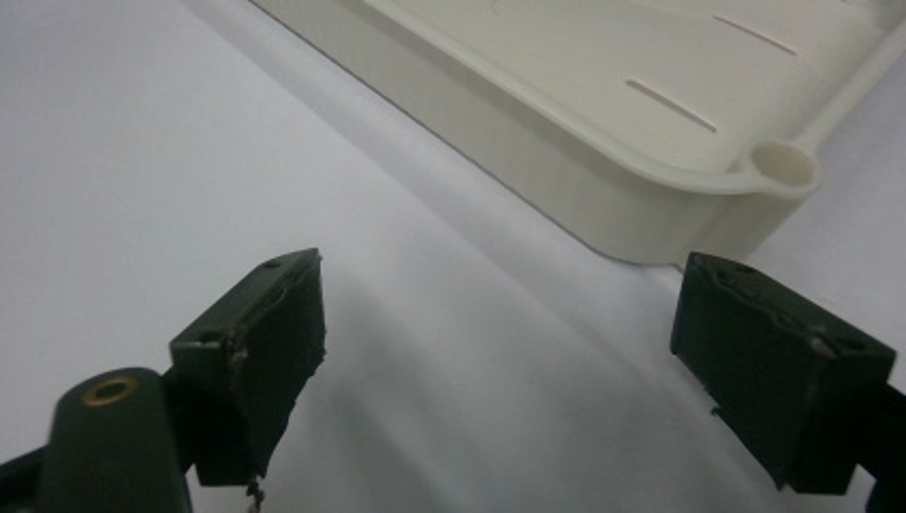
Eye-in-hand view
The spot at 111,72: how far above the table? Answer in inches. 0 in
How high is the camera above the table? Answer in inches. 4 in
